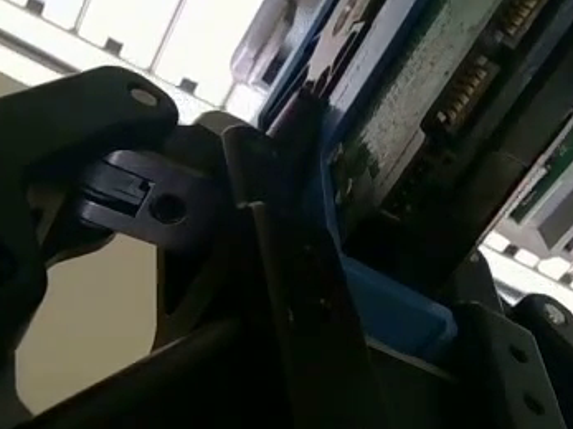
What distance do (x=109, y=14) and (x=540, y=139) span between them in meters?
0.267

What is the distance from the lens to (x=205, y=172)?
0.113m

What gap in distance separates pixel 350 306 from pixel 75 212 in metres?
0.048

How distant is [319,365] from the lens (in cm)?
7.6

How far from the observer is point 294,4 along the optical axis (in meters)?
0.308

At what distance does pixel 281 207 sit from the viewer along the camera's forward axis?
0.109 m

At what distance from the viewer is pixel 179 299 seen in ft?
0.363

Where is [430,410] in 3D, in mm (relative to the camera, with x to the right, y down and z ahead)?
(20, 27, 91)

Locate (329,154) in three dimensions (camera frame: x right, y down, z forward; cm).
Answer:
(0.9, -1.2, 13.4)

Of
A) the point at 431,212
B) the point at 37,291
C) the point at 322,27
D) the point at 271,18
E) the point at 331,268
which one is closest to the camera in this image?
the point at 37,291

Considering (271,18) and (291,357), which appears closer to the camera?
(291,357)

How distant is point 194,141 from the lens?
120 mm

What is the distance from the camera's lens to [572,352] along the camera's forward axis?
109 millimetres

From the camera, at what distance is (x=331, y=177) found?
131mm

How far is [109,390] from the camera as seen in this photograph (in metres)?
0.072

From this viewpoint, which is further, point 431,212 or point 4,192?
point 431,212

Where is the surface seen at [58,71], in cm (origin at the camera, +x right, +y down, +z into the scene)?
(-11.8, -7.4, 34.0)

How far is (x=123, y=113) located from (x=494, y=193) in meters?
0.064

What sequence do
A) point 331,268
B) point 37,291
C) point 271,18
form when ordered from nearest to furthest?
point 37,291 < point 331,268 < point 271,18

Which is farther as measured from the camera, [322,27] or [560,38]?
[322,27]

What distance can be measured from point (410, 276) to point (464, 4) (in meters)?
0.050

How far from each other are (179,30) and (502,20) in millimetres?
245
